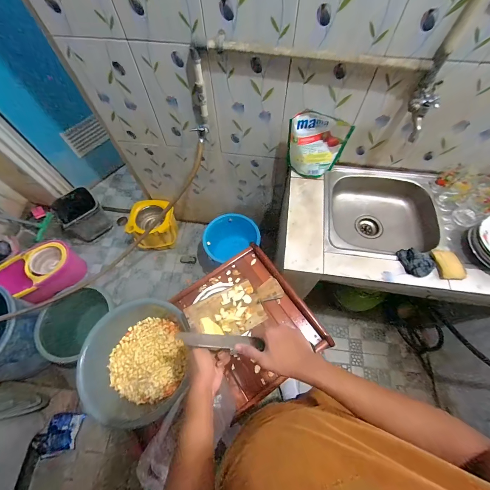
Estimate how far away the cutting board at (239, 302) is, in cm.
64.0
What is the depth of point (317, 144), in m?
0.840
